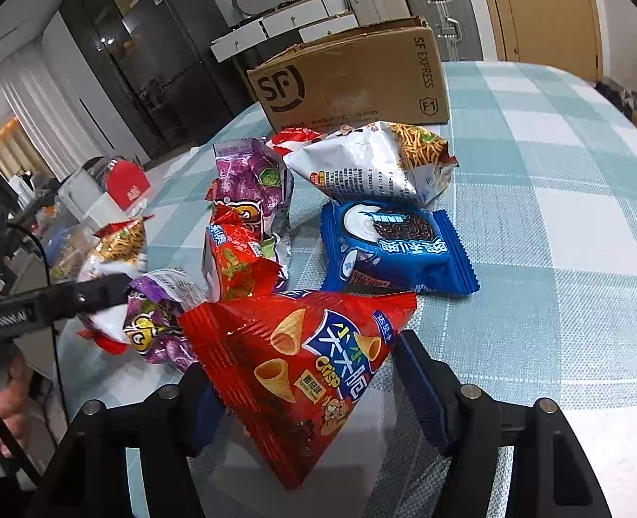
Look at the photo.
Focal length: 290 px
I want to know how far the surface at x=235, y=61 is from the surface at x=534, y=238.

234.6 centimetres

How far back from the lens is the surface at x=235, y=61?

175.2 centimetres

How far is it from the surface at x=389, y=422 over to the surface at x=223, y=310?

9.5 centimetres

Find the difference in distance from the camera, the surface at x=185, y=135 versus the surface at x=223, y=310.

231.7 centimetres

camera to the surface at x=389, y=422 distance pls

11.5 centimetres

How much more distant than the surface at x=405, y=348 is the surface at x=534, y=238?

4.2 centimetres

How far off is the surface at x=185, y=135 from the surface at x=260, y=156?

278.0 centimetres

